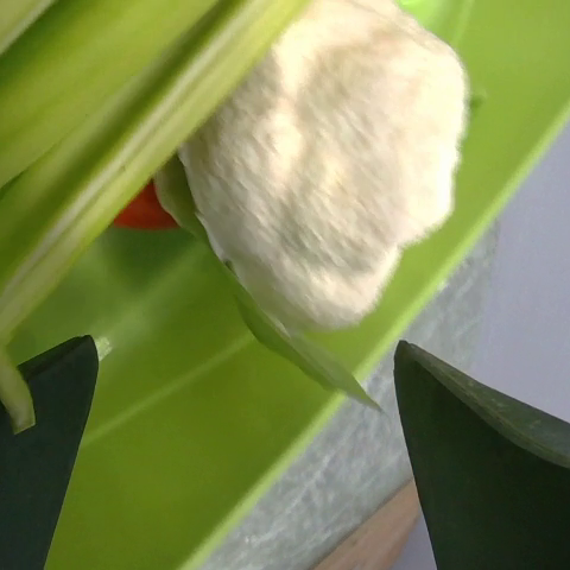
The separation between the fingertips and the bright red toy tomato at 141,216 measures 0.053 m.
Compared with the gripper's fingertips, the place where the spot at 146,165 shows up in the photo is higher.
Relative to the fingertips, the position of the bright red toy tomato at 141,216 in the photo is higher.
